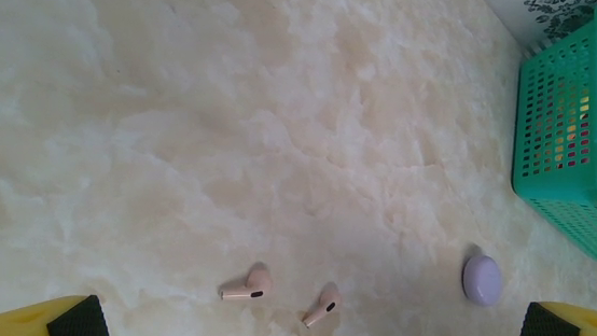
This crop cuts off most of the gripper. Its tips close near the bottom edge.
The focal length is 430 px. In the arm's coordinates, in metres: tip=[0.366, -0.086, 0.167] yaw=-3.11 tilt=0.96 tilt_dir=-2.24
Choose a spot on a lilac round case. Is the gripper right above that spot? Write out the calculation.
Lilac round case: at (482, 278)
Spot straight below the gripper: (98, 287)
Offset right in the image: about 0.333 m
Offset up in the image: about -0.004 m
Image right, in the arm's axes = (cos(yaw), sin(yaw)) = (cos(-3.11), sin(-3.11)) = (-1.000, -0.032)
Image up, in the arm's axes = (-sin(yaw), cos(yaw)) = (0.032, -1.000)
Move = offset right * image right + offset up * image up = 0.333 * (-1.000, -0.032) + (-0.004) * (0.032, -1.000) = (-0.333, -0.007) m
Target = tip + move = (0.366, -0.086) + (-0.333, -0.007) = (0.033, -0.093) m
Distance to move = sqrt((-0.333)^2 + (-0.007)^2) = 0.333 m
Lined up (within 0.02 m)? 0.333 >= 0.02, so no
